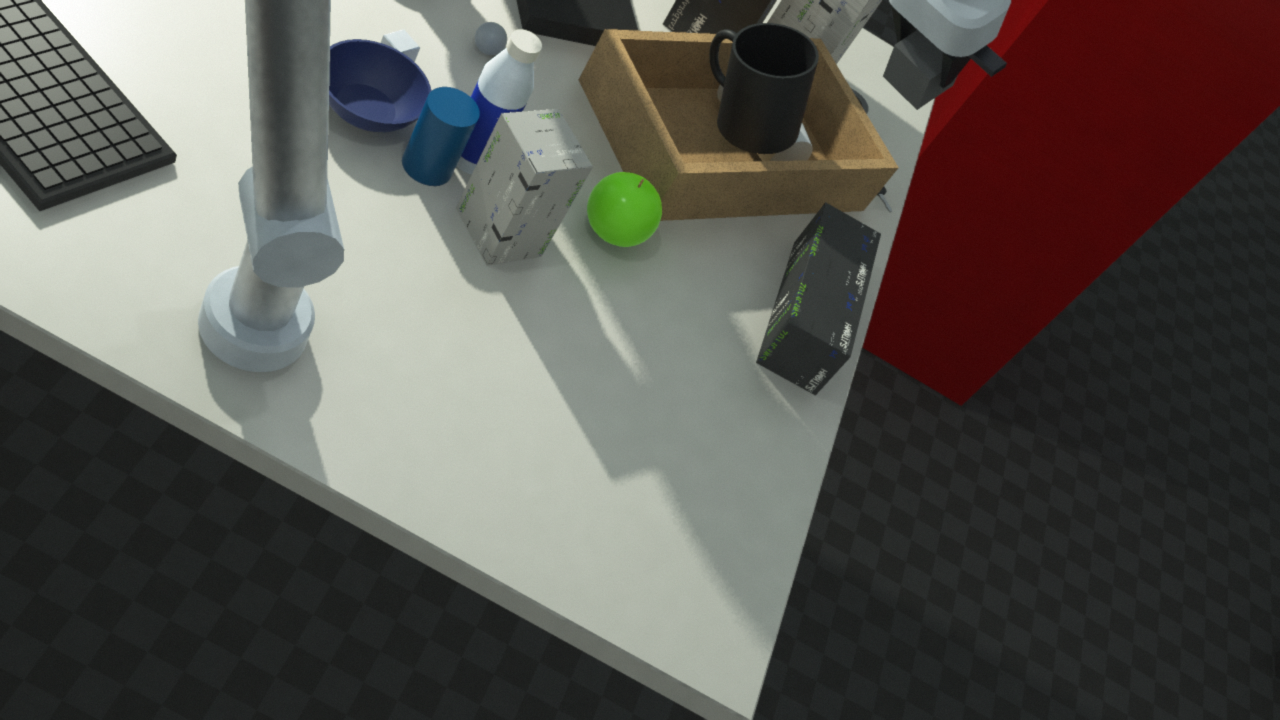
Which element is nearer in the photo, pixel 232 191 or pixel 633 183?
pixel 232 191

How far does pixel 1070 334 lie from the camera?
127.38 inches

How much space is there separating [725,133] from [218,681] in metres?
1.07

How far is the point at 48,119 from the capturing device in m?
1.16

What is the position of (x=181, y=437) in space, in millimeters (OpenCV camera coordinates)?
(-706, 119, 2120)

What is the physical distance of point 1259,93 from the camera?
2262mm

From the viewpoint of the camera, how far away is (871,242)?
4.733 ft

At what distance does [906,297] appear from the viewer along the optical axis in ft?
9.09

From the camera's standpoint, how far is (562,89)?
4.880 ft

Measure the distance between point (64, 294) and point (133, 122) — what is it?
188mm

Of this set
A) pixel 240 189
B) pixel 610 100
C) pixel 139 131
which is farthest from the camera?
pixel 610 100

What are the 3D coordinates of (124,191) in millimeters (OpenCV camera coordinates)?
(-438, -143, 1169)

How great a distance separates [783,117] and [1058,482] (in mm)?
1740

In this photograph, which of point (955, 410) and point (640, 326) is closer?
point (640, 326)

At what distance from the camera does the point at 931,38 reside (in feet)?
3.39

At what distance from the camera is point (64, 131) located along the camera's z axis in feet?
3.80

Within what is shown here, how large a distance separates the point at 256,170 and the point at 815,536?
5.715ft
